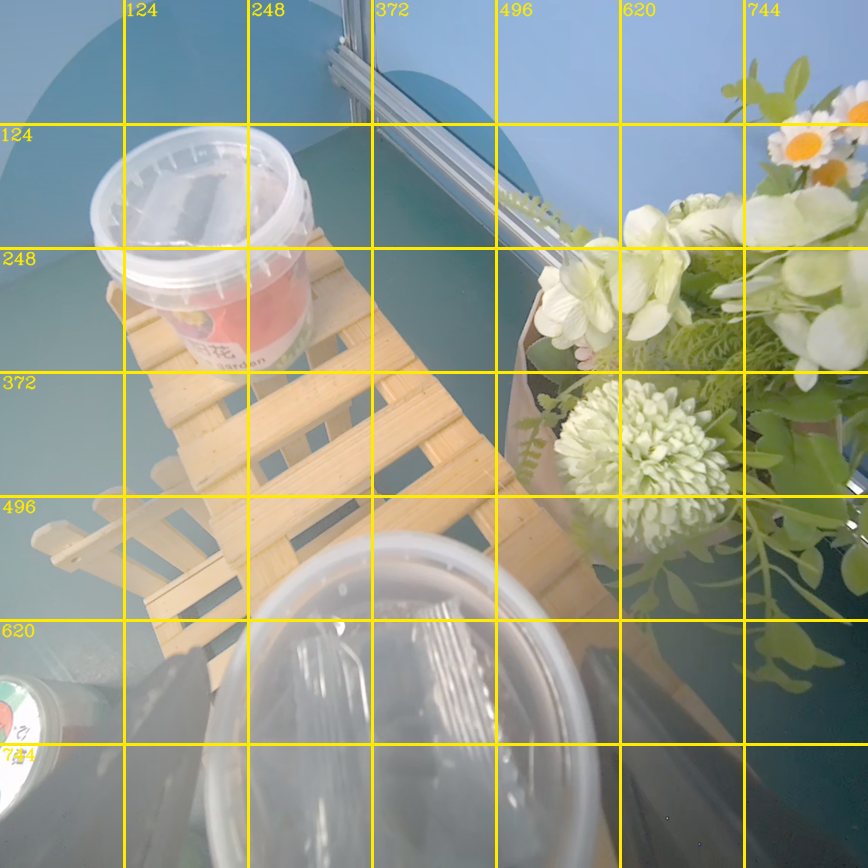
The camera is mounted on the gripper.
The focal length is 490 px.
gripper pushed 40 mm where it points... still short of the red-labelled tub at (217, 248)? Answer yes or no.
yes
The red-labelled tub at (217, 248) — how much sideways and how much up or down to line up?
left by 53 mm and up by 62 mm
